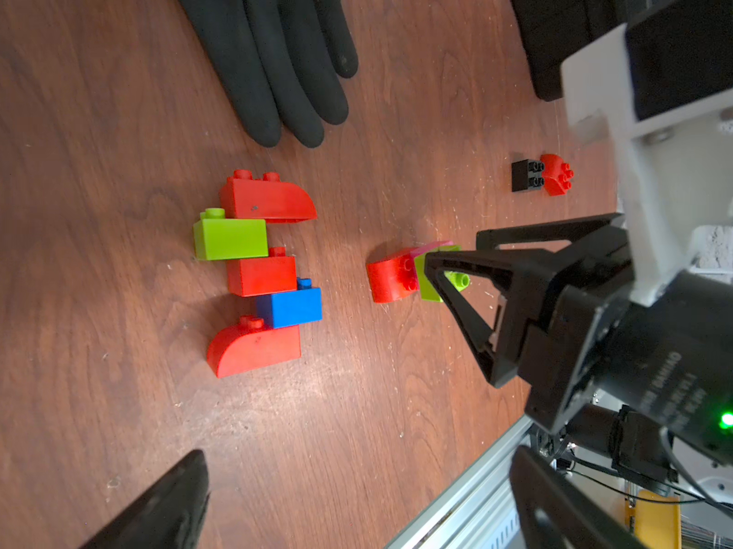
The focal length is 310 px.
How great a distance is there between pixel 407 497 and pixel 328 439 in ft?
0.393

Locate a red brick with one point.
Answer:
(557, 173)

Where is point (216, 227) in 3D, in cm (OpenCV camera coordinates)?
(-7.5, -2.2, 15.4)

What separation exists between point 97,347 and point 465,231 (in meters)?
0.305

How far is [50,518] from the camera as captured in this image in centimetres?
14.6

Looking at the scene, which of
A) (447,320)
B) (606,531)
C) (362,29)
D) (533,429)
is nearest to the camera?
(606,531)

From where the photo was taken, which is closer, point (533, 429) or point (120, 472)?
point (120, 472)

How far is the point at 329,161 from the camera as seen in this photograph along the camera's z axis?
227 millimetres

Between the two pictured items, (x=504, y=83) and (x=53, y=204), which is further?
(x=504, y=83)

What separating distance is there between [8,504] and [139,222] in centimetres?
13.6

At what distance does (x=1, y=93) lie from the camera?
0.427 ft

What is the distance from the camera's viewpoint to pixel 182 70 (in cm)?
16.9

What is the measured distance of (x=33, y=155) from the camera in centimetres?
13.7

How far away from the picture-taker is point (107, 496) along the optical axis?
15.8 centimetres

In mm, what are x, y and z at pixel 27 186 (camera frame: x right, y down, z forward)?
(-152, -37, 136)

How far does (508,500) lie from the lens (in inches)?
15.44

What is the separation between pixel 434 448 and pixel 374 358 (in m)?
0.128

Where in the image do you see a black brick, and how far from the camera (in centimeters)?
(525,175), 36.4 centimeters

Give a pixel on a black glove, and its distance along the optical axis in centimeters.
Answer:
[281, 72], 17.9 centimeters

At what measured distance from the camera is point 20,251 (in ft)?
0.444
